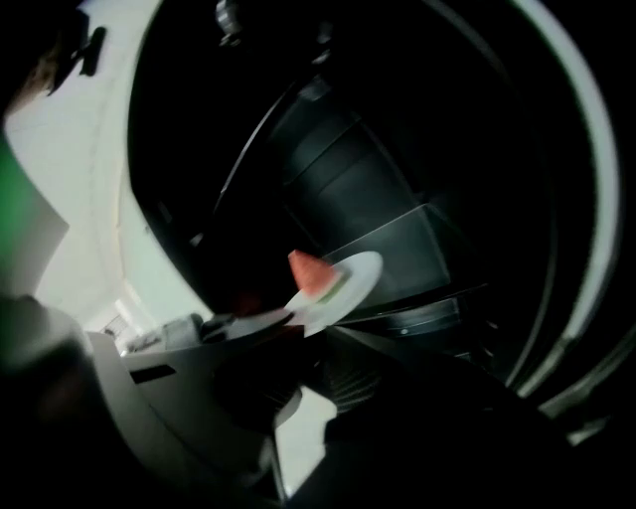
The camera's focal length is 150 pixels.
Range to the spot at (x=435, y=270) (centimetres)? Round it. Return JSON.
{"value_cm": 32}
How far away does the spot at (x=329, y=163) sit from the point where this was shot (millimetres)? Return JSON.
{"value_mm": 295}
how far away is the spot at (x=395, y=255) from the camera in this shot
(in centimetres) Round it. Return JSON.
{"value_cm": 34}
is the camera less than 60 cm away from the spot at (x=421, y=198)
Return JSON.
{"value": true}
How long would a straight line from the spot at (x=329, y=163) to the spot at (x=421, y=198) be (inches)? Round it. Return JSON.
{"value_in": 8}
